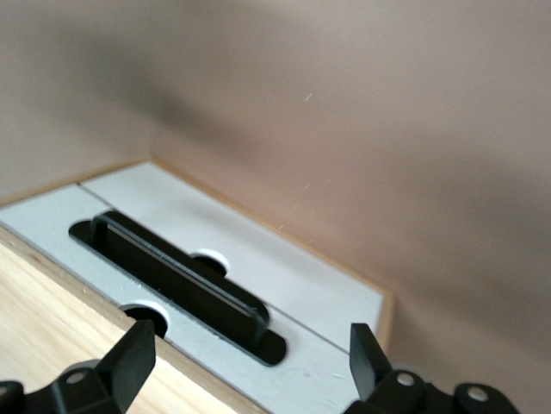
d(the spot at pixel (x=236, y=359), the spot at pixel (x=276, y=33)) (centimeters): 28.0
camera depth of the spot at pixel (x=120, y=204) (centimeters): 32.3
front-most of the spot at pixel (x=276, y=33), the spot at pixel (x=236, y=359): spot at pixel (x=236, y=359)
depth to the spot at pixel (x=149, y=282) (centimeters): 25.5
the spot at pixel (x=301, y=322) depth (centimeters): 27.9
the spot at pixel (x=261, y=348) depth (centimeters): 23.9
